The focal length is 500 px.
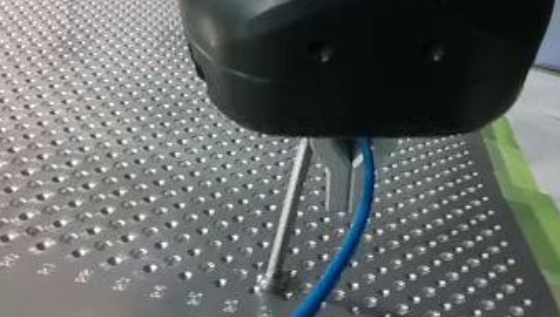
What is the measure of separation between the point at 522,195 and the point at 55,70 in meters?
0.438

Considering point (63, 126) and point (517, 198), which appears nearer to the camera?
point (63, 126)

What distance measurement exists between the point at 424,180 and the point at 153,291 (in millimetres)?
258

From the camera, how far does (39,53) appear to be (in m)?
0.493

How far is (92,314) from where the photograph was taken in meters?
0.259

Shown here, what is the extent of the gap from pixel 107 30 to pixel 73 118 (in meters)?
0.198

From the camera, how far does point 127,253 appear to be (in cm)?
29.9

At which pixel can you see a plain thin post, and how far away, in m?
(286,223), 0.273 m

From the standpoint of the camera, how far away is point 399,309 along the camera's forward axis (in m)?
0.304

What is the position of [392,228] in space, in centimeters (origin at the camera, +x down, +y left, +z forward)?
(5.2, -8.5, 37.3)

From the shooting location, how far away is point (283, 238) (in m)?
0.280

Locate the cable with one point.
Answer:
[344, 253]

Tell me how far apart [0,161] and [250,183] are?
0.544 feet

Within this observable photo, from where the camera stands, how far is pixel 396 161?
454 mm

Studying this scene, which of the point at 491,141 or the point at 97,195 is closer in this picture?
the point at 97,195

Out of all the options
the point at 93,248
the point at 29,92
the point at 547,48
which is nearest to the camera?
the point at 93,248

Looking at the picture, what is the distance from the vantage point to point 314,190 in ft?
1.280

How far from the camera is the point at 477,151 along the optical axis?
0.506m

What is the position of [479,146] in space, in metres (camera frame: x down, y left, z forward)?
(-0.012, -0.208, 0.516)
